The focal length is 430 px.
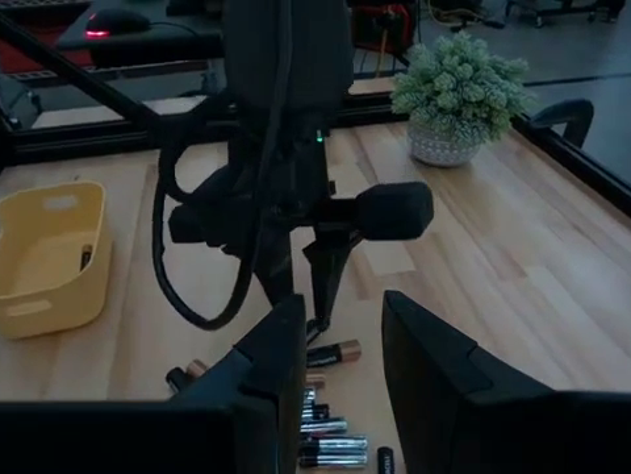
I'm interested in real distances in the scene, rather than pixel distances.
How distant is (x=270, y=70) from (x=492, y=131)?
1.215 ft

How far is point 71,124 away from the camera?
0.606 m

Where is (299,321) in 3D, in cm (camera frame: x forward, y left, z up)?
(8.8, 0.3, -1.7)

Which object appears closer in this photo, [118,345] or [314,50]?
[314,50]

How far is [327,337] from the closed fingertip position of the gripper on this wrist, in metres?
0.246

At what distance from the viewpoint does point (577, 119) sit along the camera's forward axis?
605mm

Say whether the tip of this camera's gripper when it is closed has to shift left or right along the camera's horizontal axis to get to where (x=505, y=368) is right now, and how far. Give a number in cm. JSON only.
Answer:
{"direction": "right", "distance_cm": 2.5}

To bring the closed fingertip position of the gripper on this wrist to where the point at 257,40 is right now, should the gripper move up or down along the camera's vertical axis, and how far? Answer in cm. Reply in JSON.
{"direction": "up", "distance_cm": 10.5}

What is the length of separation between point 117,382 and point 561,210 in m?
0.472

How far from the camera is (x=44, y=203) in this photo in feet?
1.368

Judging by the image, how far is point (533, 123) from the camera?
0.594 meters

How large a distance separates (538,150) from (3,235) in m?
0.634

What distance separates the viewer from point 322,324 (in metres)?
0.317

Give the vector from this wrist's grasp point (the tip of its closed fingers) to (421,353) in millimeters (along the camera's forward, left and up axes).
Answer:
(-34, -13, -1)

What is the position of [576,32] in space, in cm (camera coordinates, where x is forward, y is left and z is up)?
(381.1, -225.7, 177.3)

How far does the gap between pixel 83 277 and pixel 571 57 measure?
393.1 centimetres

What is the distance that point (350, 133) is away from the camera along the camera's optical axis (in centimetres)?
62.3

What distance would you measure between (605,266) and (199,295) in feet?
1.241

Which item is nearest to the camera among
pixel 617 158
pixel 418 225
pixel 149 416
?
pixel 149 416

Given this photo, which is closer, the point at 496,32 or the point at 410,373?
the point at 410,373

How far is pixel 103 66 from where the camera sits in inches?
32.76

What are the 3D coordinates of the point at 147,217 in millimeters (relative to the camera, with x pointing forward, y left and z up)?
(472, 188, 21)

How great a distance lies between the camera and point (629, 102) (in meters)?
2.694

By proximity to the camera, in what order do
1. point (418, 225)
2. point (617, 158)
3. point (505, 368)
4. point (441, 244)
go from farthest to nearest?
point (617, 158)
point (441, 244)
point (418, 225)
point (505, 368)

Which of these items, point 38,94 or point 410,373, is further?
point 38,94

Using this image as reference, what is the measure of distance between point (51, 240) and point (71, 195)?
5.5cm

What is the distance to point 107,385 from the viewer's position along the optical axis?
31.3cm
